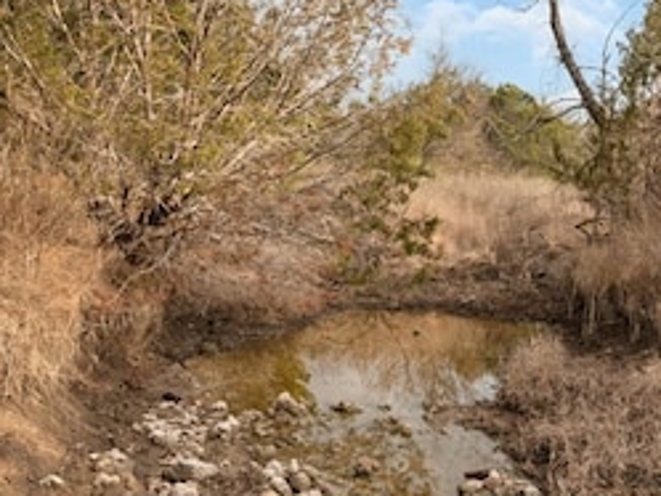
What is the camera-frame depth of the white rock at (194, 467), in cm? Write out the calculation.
Edge pixels: (164, 467), (218, 470)
True size across the view ≈ 30.5 cm
Size in pixels = sqrt((218 - 164)^2 + (470 - 467)^2) = 54 px
Focal length ≈ 800 px
Depth = focal length * true size / size in pixels = 800 * 30.5 / 54 = 451.9 cm
